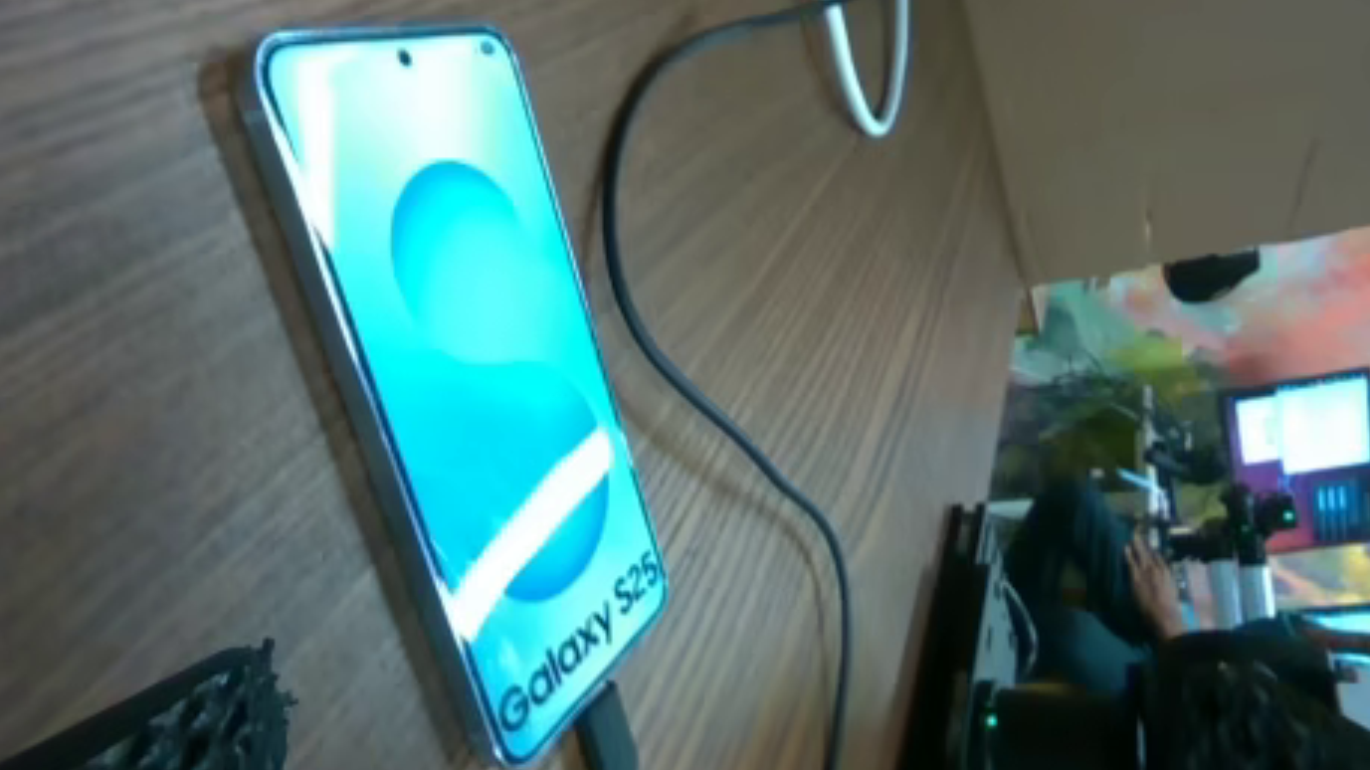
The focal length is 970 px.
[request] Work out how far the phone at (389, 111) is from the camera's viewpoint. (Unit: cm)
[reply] 18.1 centimetres.
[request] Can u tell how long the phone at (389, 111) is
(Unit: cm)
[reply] 14.3 centimetres.
